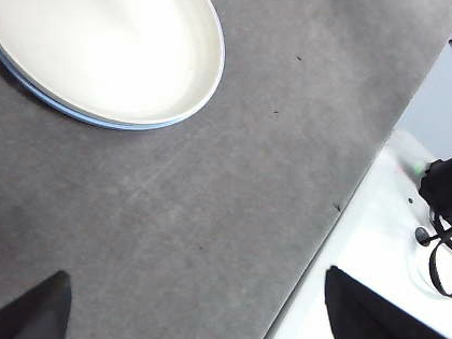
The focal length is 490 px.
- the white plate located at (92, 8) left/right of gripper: Left.
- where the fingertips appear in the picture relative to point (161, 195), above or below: Below.
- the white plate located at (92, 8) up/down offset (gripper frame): Up: 0.051 m.
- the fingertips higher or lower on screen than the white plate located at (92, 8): Lower.
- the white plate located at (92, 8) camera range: 0.408 m.
